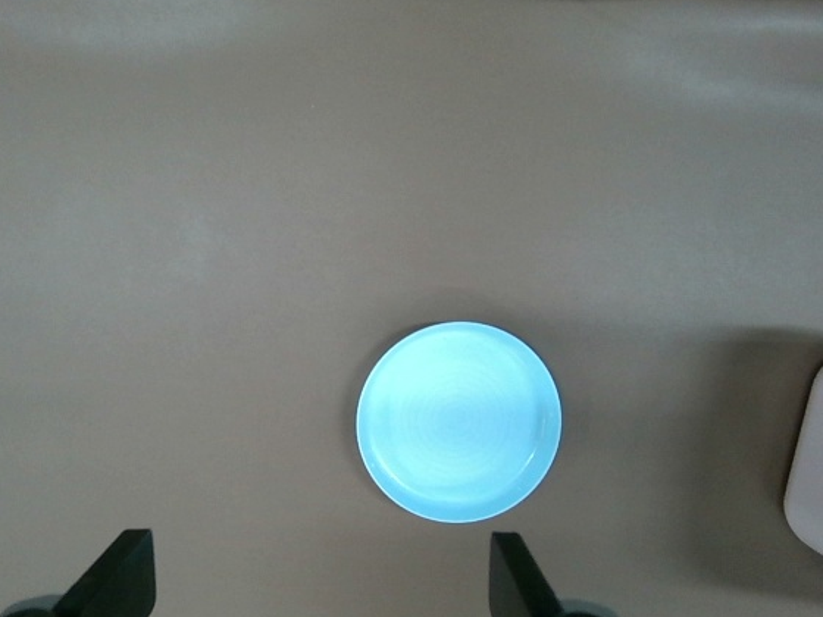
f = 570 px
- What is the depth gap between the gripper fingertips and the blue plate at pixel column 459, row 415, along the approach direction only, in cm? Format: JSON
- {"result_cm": 36.2}
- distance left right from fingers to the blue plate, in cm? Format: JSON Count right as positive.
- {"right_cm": 10.4}
